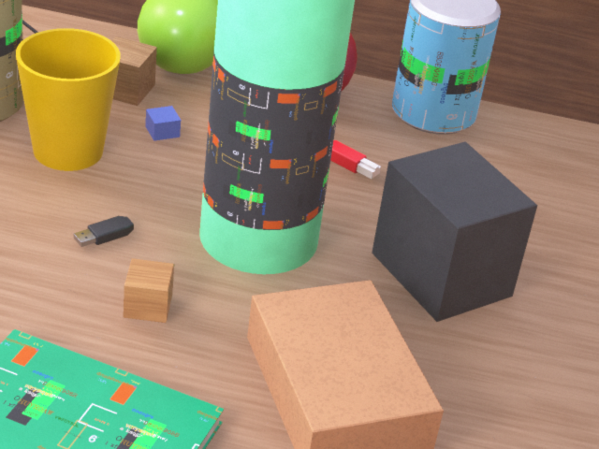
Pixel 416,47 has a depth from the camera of 105.9 cm.
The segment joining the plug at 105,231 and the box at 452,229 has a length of 25.1 cm.
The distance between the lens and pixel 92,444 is 76.4 cm.
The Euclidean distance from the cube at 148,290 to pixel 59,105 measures 17.9 cm.
